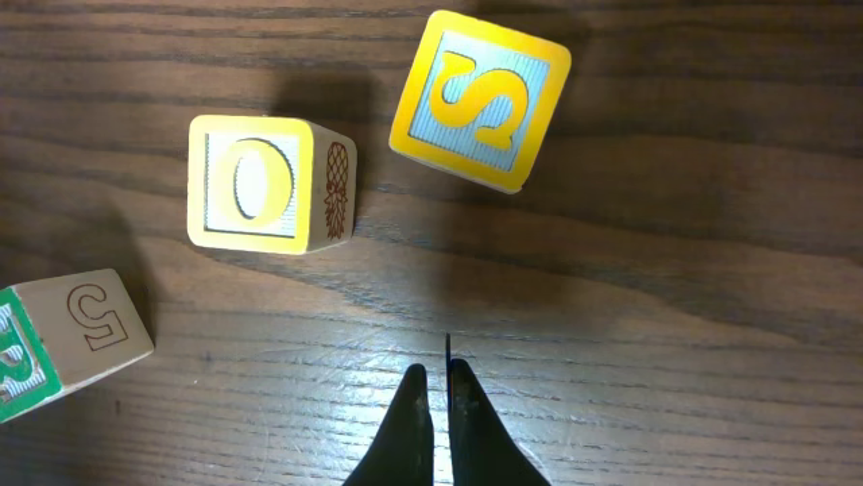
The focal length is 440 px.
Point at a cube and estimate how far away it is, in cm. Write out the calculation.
Position in the image: (73, 332)
Endpoints: (33, 282), (78, 387)
Span in the image = √((78 − 33)² + (387 − 282)²) = 114 px
Actual span ≈ 3.0 cm
Depth = focal length × actual span ÷ span in the image = 440 × 3.0 ÷ 114 = 11.6 cm
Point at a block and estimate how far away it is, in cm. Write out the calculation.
Position in the image: (480, 95)
Endpoints: (454, 172), (504, 28)
Span in the image = √((504 − 454)² + (172 − 28)²) = 152 px
Actual span ≈ 3.0 cm
Depth = focal length × actual span ÷ span in the image = 440 × 3.0 ÷ 152 = 8.7 cm
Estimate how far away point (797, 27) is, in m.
0.104
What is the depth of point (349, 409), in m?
0.130
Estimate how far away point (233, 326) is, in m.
0.134
